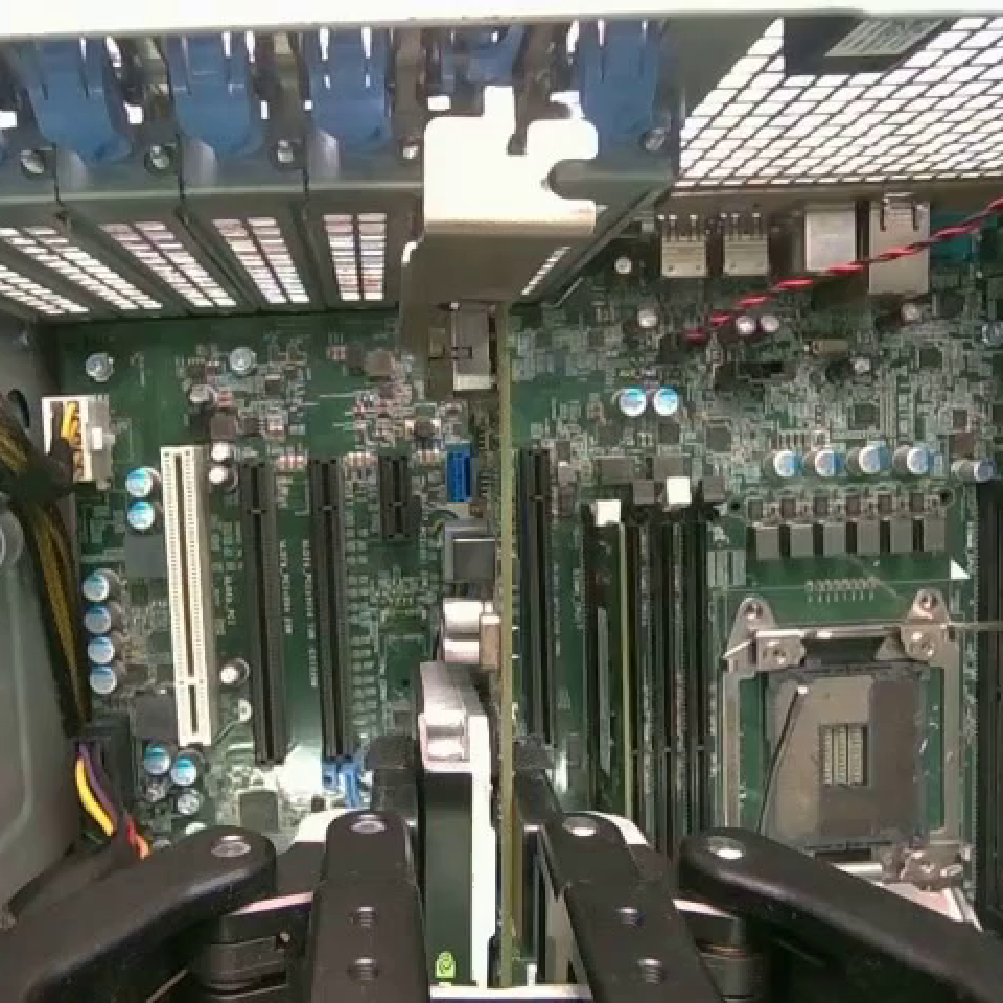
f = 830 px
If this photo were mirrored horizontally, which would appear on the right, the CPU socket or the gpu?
The gpu.
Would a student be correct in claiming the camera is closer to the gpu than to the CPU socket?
Yes.
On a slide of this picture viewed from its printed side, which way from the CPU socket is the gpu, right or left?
Left.
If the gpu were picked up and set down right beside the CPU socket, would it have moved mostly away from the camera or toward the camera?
Away from the camera.
